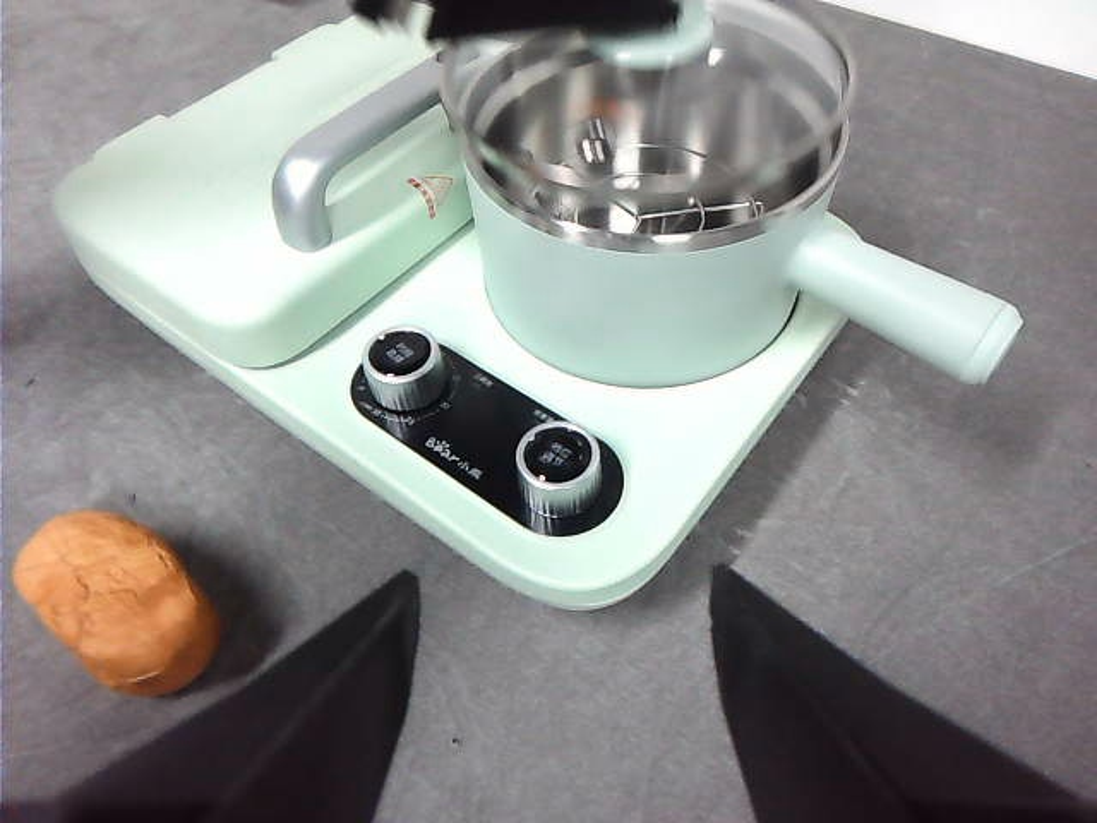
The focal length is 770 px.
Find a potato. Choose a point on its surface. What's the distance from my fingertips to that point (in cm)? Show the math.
Where the fingertips would meet: at (568, 594), depth ≈ 12.3 cm
Potato: at (100, 578), depth ≈ 30.3 cm
Forward = object depth - fingertip depth = 30.3 - 12.3 = 18.0 cm
Right of the fingertips ≈ -18.1 cm
Down from the fingertips ≈ 3.7 cm
Straight-line distance = √(forward² + right² + down²) = √(18.0² + (-18.1)² + 3.7²) = 25.8 cm
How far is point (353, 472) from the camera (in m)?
0.336
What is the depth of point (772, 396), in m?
0.336
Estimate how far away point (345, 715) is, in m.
0.091
